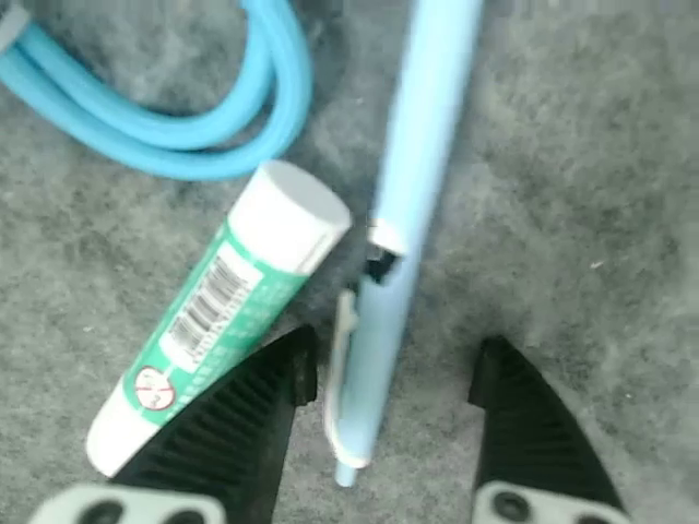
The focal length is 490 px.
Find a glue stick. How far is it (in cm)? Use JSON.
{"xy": [287, 221], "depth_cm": 9.1}
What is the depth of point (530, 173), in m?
0.10
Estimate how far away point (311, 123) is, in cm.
9.9
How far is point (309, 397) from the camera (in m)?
0.12
